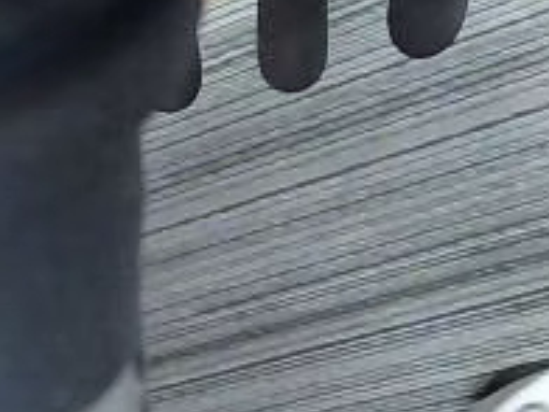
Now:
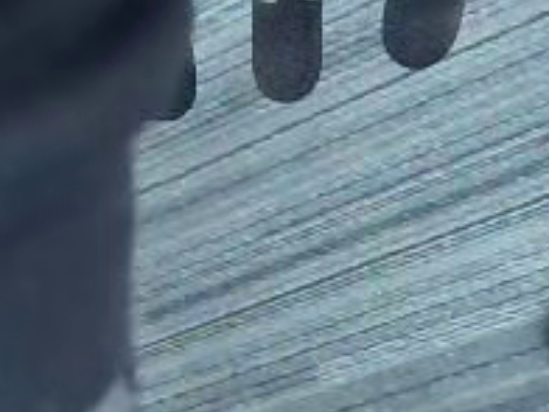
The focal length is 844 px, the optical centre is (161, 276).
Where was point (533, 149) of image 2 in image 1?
[465, 259]
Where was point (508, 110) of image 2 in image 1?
[444, 216]
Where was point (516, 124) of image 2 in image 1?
[450, 232]
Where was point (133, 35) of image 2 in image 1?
on the gripper
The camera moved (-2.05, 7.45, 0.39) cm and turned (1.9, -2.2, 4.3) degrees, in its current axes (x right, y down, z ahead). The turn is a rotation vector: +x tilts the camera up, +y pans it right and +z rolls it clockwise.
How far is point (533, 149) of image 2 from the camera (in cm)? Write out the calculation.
Same point in image 1: (465, 259)
Lens distortion: small
Without the rotation = (465, 259) rotated by (-1.9, 2.2, -4.3) degrees = (501, 263)
Disparity in y = 263 - 149 = 114 px
Pixels from centre = 263 - 276 = -13 px
Depth = (focal length * move down - pixels from centre * move ahead) / disparity = (844 * 7.45 - (-13) * 0.39) / 114 = (6287.8 - (-5.07)) / 114 = 6292.87 / 114 = 55.2 cm
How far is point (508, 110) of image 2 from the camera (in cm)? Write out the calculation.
Same point in image 1: (444, 216)
Lens distortion: small
Without the rotation = (444, 216) rotated by (-1.9, 2.2, -4.3) degrees = (475, 221)
Disparity in y = 221 - 110 = 111 px
Pixels from centre = 221 - 276 = -55 px
Depth = (focal length * move down - pixels from centre * move ahead) / disparity = (844 * 7.45 - (-55) * 0.39) / 111 = (6287.8 - (-21.45)) / 111 = 6309.25 / 111 = 56.8 cm
